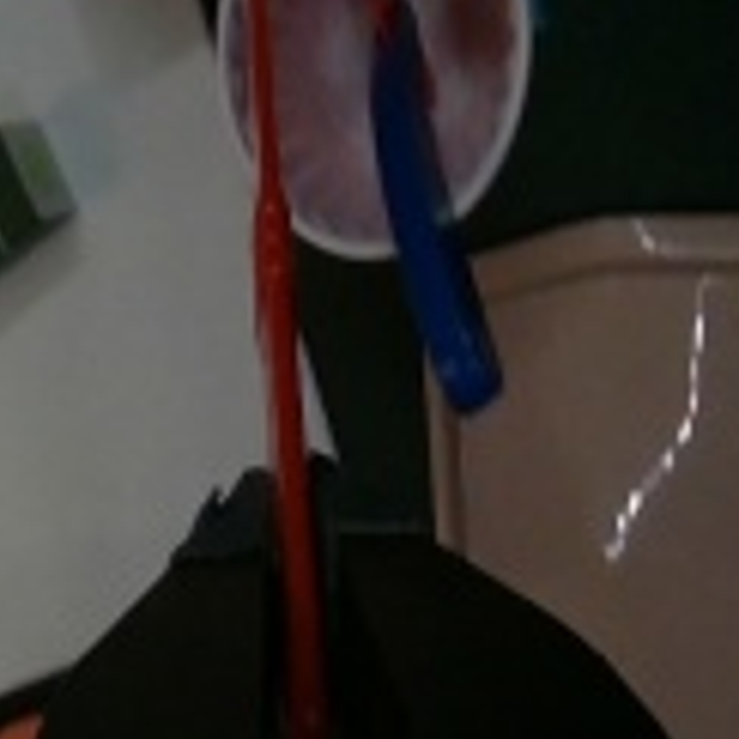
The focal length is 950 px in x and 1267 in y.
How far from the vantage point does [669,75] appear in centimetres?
40.3

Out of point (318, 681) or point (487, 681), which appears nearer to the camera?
point (487, 681)

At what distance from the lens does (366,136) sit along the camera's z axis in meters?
0.373

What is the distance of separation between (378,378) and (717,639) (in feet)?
0.559

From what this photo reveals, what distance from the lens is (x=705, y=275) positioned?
410mm

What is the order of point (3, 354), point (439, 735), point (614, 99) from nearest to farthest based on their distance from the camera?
point (439, 735) → point (614, 99) → point (3, 354)

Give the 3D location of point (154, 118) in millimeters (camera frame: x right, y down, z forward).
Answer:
(-100, -87, 432)

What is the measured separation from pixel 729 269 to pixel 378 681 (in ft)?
1.152

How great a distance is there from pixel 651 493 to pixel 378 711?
1.164ft

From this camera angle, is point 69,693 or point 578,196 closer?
point 69,693

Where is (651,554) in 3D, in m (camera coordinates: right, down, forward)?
(0.122, 0.061, 0.430)

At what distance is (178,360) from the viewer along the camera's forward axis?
44.8 cm

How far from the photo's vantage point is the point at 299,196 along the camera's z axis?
336 millimetres

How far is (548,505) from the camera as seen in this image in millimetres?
433

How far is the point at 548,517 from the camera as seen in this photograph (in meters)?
0.434

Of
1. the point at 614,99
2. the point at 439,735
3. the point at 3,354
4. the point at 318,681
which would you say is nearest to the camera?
the point at 439,735

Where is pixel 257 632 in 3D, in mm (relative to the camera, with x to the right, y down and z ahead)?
(-11, 20, 94)

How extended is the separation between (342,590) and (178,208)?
35.0 centimetres

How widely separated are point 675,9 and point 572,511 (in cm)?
16.2

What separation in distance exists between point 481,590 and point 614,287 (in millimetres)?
330

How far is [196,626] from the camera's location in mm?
94

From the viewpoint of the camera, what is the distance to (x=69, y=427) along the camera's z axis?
46.1 cm

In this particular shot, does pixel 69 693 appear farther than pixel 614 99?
No
